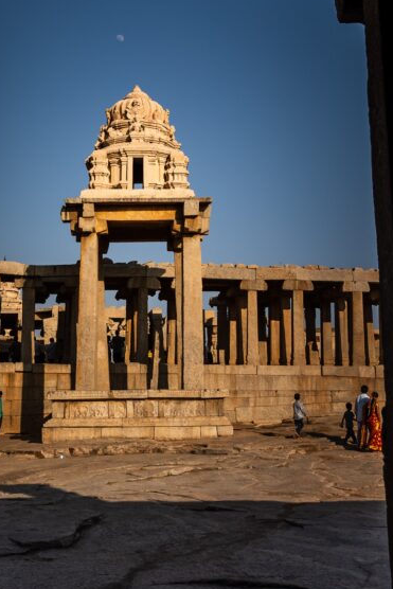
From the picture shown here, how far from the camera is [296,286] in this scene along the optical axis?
80.8 feet

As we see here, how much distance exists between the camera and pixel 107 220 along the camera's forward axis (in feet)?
50.7

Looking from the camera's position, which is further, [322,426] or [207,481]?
[322,426]

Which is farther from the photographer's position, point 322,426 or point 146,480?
point 322,426

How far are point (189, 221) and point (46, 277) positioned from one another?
7.78 m

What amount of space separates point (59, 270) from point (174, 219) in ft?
23.8

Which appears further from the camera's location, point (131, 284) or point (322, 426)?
point (131, 284)

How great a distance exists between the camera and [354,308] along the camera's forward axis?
25277mm

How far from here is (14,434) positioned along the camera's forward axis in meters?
18.2

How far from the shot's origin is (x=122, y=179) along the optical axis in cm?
2092

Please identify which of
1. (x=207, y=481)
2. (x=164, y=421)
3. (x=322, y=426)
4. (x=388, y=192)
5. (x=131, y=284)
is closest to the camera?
(x=388, y=192)

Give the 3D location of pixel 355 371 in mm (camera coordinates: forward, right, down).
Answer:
(24055, 5069, 2438)

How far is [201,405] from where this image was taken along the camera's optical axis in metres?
14.3

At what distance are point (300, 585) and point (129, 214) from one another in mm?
12118

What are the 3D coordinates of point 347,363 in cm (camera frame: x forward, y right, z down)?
(2612, 525, 239)

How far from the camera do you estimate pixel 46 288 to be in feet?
76.0

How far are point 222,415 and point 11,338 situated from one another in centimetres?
1840

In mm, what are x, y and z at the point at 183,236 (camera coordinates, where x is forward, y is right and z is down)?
(15438, -271, -1222)

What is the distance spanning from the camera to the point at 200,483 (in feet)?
25.8

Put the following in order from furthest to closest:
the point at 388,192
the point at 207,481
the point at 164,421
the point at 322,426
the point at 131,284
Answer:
the point at 131,284 → the point at 322,426 → the point at 164,421 → the point at 207,481 → the point at 388,192

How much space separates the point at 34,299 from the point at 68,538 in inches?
703

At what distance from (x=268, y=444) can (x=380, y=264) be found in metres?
11.7

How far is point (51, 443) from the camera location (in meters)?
12.6
